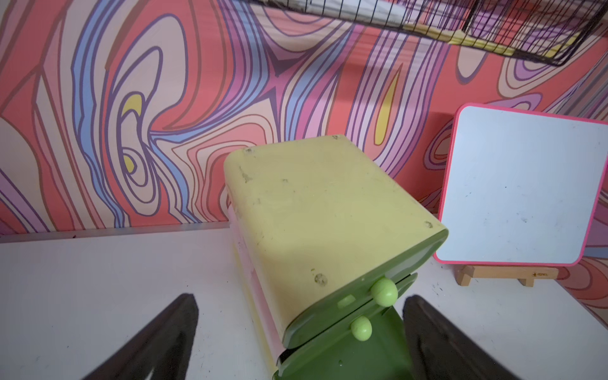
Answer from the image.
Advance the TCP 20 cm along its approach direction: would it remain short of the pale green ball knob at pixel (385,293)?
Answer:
No
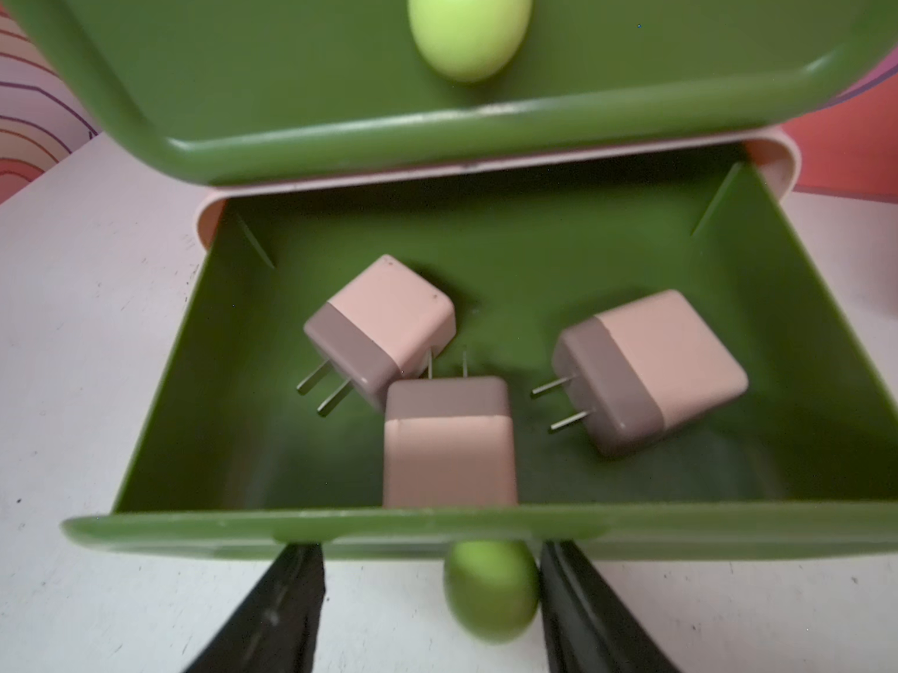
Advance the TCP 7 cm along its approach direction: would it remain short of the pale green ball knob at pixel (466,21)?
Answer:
No
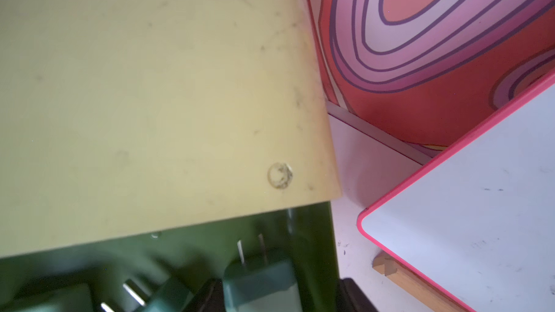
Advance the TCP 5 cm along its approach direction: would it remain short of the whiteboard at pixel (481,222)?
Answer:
Yes
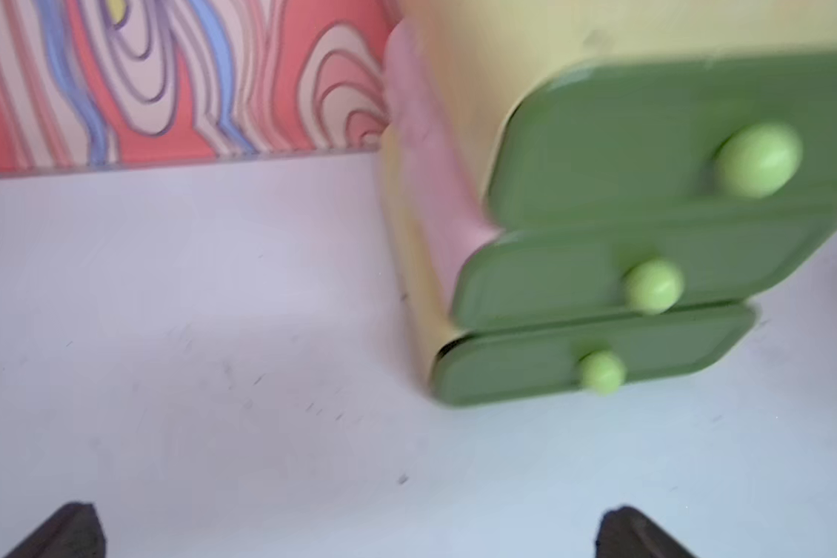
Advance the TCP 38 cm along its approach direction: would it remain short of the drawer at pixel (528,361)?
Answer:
No
